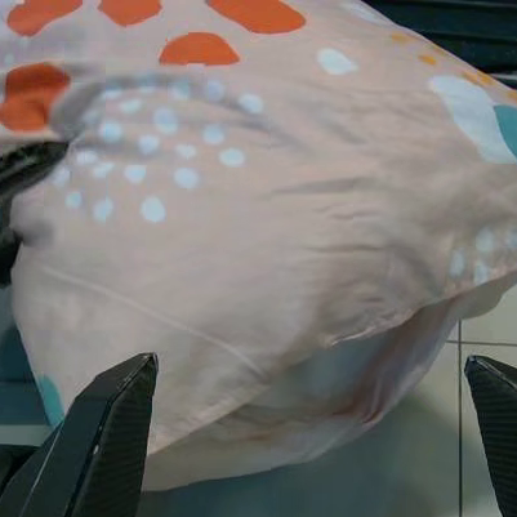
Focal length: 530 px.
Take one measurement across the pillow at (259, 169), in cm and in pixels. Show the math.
Real size: about 29.9 cm
Opposite edges: (12, 278), (482, 72)
Size in the image = sqrt((482 - 12)^2 + (278 - 72)^2) = 513 px
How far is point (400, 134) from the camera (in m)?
0.273
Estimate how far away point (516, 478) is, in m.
0.092
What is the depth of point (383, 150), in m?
0.267
